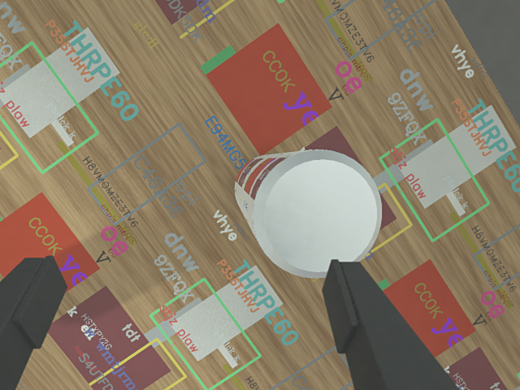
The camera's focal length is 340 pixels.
(1) Depth of the can from the viewer, in cm? A rough figure will do.
Solution: 13 centimeters
(2) Does point [306, 74] lie closer than 9 centimeters to the tips of the claw?
Solution: no
(3) What's the distance from my viewpoint to point [255, 331], in cm? A rough figure will do.
Solution: 28 centimeters
(4) gripper pushed 10 centimeters where it points... still short of point [192, 322]?
Solution: no
(5) Estimate how far point [255, 331] sits to the left or right of the gripper tips. (in cm) A rough figure will do.
Solution: 4 centimeters right
